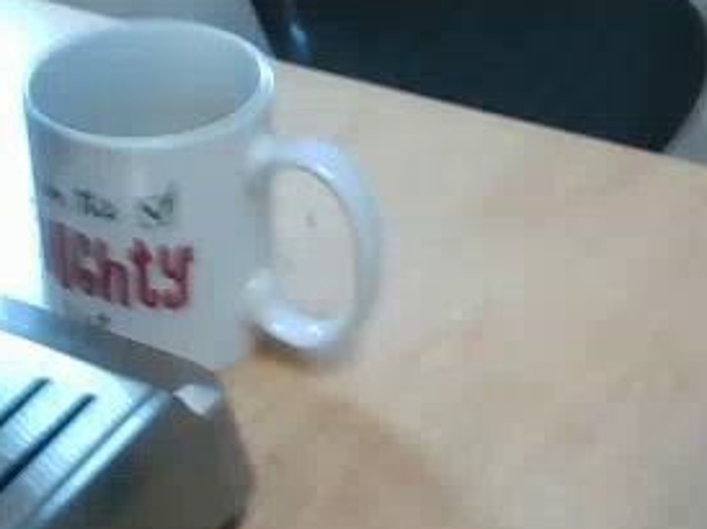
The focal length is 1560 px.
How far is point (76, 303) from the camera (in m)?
0.51
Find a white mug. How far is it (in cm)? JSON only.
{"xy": [158, 153], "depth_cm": 46.7}
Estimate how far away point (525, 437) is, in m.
0.51
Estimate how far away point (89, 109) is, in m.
0.53
